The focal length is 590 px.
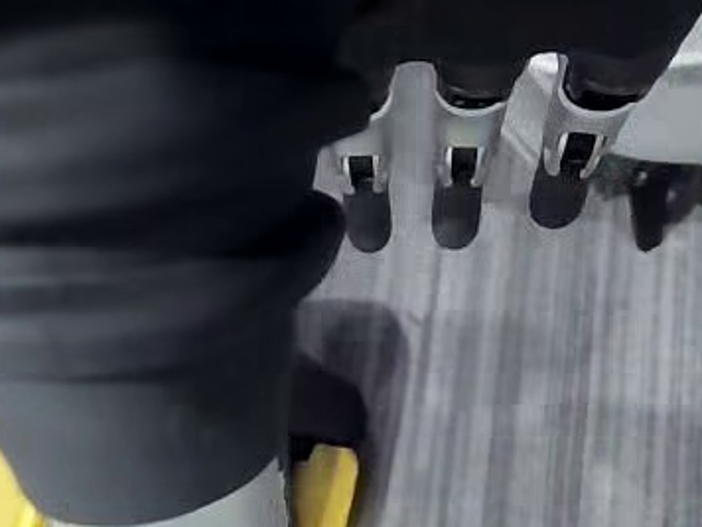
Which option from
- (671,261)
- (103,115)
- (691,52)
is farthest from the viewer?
(671,261)

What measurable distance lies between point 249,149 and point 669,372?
0.606 meters

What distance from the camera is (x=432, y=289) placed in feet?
2.437

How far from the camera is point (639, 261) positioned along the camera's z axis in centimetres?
61.3

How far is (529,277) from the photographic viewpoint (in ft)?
2.215

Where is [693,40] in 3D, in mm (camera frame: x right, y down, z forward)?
(165, -105, 302)

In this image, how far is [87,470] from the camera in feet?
0.164

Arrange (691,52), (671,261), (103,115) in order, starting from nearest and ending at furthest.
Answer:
1. (103,115)
2. (691,52)
3. (671,261)

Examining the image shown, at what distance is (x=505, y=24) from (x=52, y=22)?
5.1 cm

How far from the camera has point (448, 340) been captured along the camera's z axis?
2.300 feet

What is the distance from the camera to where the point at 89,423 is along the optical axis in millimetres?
49

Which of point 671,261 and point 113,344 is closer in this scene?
point 113,344

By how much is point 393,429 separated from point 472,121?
0.604m

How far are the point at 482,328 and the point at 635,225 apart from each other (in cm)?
19.2

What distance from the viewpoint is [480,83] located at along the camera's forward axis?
0.115 metres

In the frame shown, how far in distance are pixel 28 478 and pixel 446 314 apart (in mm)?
681

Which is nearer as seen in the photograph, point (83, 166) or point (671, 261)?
point (83, 166)

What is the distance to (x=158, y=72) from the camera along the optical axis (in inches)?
1.81

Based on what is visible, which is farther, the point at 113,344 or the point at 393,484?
the point at 393,484

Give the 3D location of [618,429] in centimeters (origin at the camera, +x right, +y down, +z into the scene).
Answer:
(26.3, 16.1, 55.8)

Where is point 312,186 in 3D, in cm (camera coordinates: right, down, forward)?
(-0.4, -0.7, 6.1)

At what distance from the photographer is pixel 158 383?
0.159ft

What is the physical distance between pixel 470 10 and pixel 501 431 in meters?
0.606
